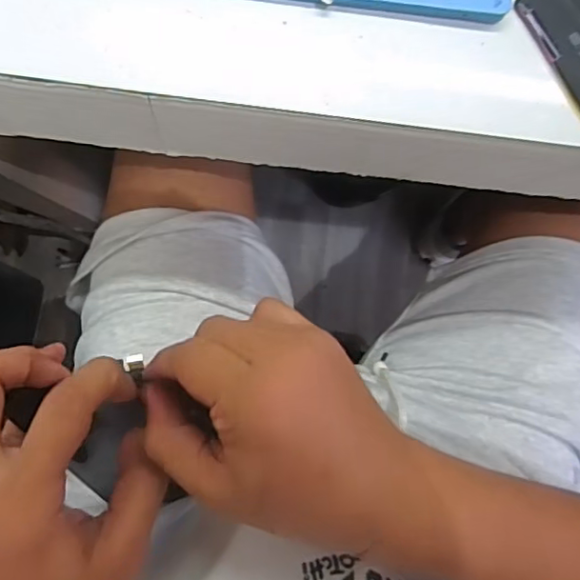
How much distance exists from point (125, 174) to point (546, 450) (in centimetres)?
40.8

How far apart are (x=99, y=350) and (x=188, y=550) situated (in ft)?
0.538

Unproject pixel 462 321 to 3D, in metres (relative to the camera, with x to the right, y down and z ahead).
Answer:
(0.152, 0.027, 0.502)

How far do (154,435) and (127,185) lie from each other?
267mm

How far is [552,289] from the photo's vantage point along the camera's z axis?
1.618 ft

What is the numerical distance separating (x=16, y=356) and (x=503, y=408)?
35.3 cm

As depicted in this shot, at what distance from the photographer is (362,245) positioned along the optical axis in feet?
3.578

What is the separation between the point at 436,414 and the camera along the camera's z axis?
17.63 inches

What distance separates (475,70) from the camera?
28.7 cm

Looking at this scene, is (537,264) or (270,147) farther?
(537,264)

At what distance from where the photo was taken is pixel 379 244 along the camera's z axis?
1.091m

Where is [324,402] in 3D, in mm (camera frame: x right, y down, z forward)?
(15, 46, 242)

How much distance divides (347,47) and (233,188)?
23.9 cm

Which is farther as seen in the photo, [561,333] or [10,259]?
[10,259]

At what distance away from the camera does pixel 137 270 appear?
44.5 centimetres

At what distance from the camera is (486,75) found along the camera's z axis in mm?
288

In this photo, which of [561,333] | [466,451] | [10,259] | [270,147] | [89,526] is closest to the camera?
[89,526]

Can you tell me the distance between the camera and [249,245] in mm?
480

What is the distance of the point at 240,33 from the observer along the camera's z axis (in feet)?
0.903

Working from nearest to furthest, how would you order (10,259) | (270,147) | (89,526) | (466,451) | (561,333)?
(89,526)
(270,147)
(466,451)
(561,333)
(10,259)

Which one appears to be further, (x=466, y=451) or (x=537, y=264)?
(x=537, y=264)

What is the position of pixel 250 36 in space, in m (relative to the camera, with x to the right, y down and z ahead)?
(-0.019, -0.126, 0.276)

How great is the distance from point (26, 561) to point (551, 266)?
0.445m
